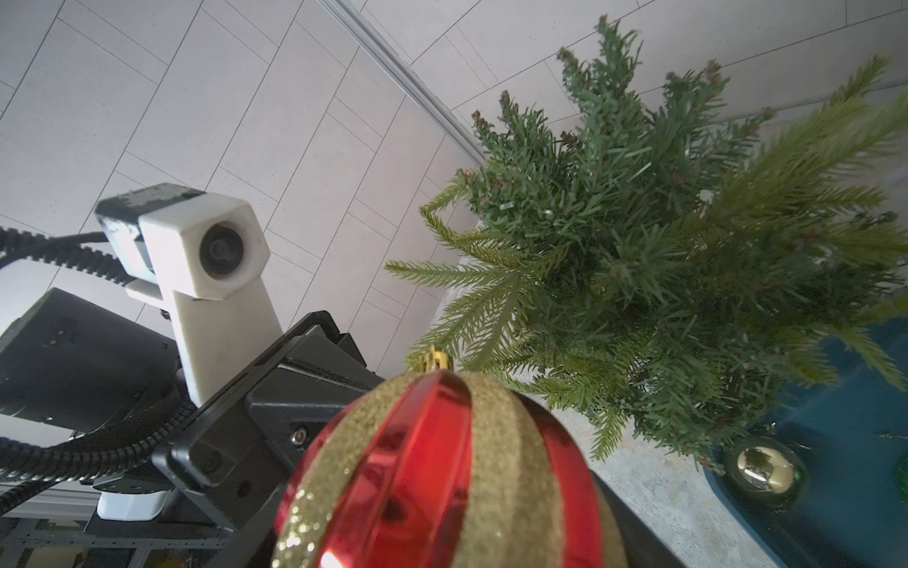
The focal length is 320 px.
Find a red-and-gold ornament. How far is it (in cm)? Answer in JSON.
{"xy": [442, 476], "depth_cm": 5.8}
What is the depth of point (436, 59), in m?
0.649
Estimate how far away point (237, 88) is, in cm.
60.0
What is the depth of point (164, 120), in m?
0.563
